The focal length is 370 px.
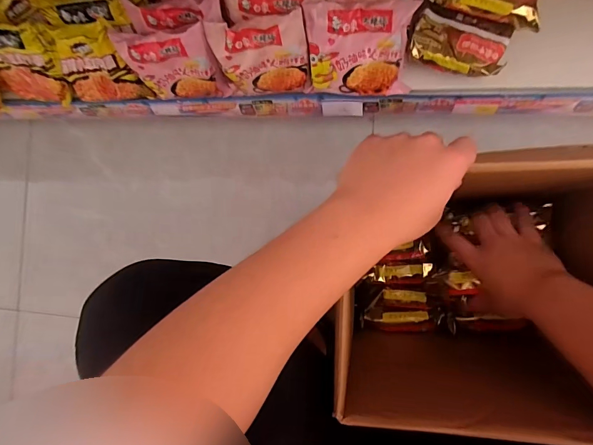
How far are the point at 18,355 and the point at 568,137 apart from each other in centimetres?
127.0

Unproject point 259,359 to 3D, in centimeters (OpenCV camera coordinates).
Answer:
(-2.4, 8.9, 24.1)

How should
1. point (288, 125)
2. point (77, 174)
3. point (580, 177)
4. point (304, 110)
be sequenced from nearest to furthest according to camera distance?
1. point (580, 177)
2. point (304, 110)
3. point (288, 125)
4. point (77, 174)

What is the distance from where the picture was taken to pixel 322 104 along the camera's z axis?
64.3 cm

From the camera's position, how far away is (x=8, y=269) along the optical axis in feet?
2.786

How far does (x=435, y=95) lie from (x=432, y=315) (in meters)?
0.355

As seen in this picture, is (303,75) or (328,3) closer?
(328,3)

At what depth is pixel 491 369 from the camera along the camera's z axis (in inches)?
19.55

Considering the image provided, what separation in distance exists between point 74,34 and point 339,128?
475 millimetres

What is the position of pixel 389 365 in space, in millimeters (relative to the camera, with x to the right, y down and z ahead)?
(127, 195, 505)

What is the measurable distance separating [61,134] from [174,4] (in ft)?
1.559

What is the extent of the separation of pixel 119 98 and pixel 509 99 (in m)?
0.652

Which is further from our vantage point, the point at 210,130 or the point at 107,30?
the point at 210,130

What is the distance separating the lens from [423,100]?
61.1cm

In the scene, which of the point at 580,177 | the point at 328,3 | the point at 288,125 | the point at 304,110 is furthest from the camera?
the point at 288,125

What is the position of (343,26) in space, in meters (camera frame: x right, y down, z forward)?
(0.066, -0.277, 0.522)

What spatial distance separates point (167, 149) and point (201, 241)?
0.720ft

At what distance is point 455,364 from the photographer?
51.8 cm

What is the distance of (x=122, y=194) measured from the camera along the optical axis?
0.833 metres

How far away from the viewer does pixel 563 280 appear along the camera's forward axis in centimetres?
37.0

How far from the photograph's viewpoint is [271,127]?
754 mm

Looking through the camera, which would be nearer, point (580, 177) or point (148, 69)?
point (580, 177)

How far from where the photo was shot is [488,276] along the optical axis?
0.438 metres
